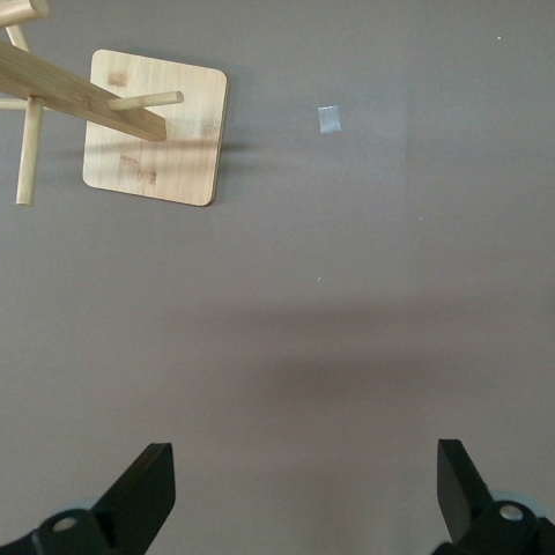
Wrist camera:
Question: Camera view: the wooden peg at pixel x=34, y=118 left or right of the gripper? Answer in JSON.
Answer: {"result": "left"}

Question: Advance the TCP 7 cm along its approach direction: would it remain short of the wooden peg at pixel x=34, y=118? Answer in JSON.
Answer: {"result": true}

